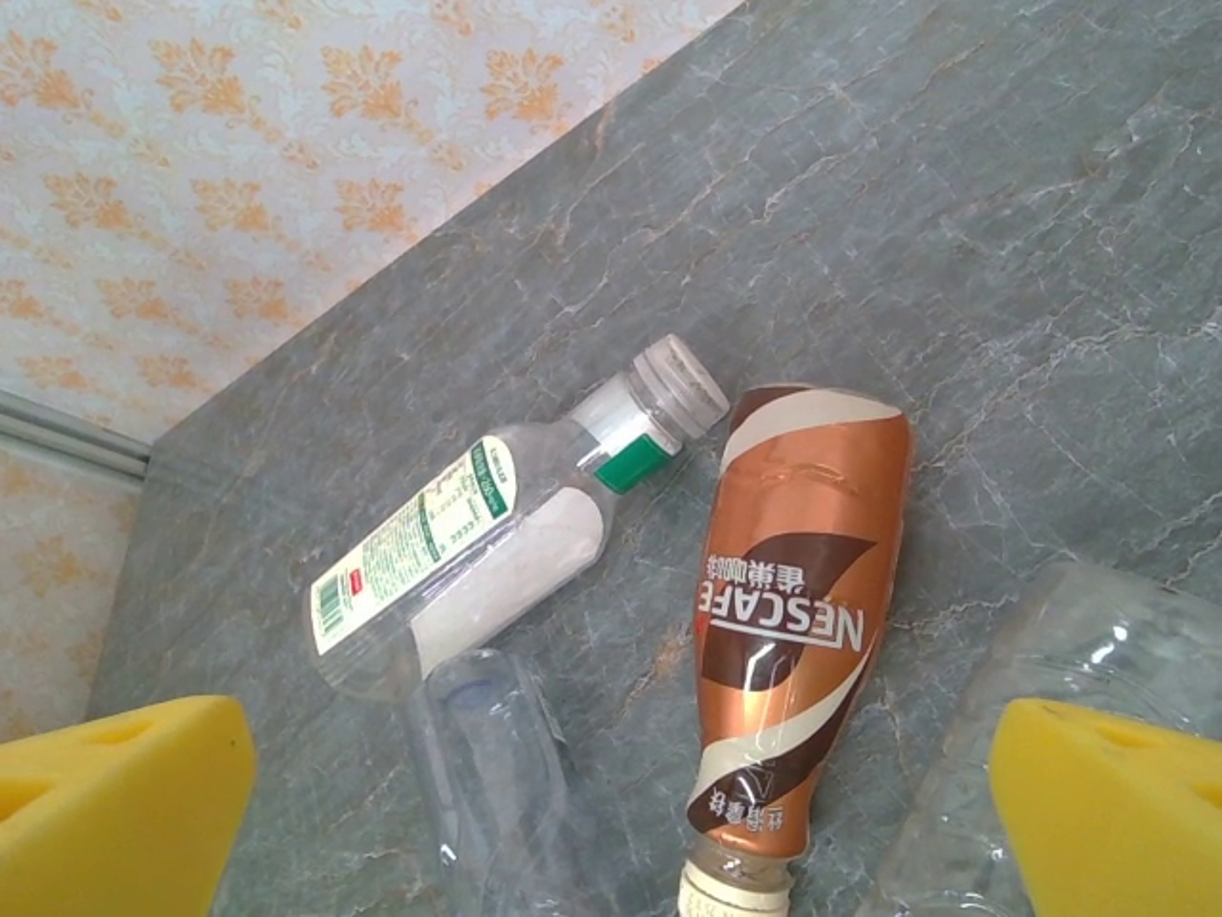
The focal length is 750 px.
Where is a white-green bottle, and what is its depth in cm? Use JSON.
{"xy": [516, 516], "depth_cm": 28.5}
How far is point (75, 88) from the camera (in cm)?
43.6
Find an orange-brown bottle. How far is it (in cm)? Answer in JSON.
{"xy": [808, 507], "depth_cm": 21.3}
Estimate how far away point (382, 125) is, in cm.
47.0
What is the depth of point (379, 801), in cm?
35.3
